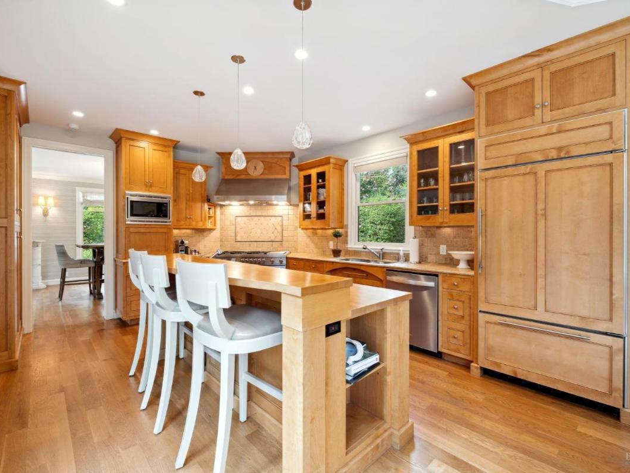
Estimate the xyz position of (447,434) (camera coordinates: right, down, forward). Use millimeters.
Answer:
(809, 1208, 1929)

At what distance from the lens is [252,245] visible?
5.48 metres

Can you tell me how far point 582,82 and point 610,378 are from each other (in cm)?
202

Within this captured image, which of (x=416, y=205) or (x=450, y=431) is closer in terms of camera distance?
(x=450, y=431)

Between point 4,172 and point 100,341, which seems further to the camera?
point 100,341

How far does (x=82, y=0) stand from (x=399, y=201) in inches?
141

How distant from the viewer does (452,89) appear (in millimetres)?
2978

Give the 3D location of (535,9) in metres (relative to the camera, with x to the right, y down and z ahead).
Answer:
(1.35, -1.40, 1.95)

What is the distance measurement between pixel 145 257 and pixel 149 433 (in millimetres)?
1072

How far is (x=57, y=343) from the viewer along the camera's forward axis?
3410mm

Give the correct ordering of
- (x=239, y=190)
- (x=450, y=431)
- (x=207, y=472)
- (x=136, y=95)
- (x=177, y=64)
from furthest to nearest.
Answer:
1. (x=239, y=190)
2. (x=136, y=95)
3. (x=177, y=64)
4. (x=450, y=431)
5. (x=207, y=472)

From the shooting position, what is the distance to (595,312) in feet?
7.12

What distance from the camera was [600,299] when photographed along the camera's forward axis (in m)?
2.16

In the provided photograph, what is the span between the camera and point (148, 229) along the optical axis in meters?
4.28

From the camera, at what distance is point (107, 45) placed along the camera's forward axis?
7.36 feet

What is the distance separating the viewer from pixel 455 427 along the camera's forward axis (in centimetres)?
200

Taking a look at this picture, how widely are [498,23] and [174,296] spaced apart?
3.05 meters

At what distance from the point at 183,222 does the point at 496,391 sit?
175 inches

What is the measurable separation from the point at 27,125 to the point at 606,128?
18.8ft

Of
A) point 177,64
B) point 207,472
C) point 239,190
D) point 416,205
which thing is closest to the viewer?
point 207,472

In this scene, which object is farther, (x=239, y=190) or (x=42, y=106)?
(x=239, y=190)

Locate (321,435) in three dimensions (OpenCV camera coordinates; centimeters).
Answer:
(3, 89, 140)

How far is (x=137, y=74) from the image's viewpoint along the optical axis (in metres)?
2.66
